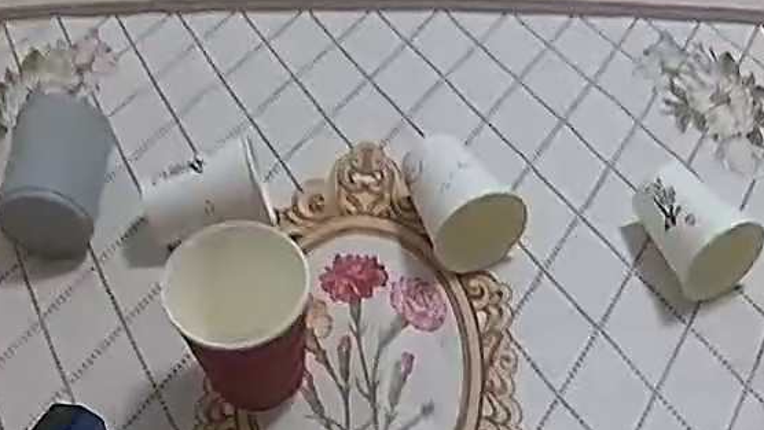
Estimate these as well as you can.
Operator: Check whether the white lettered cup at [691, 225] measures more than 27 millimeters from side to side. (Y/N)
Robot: Y.
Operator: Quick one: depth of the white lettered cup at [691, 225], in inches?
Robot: 23.0 inches.
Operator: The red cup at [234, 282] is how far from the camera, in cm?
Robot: 48.3 centimeters.
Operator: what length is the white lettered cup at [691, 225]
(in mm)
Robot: 104 millimeters.
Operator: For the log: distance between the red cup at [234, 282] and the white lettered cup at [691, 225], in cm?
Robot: 31.4 centimeters.
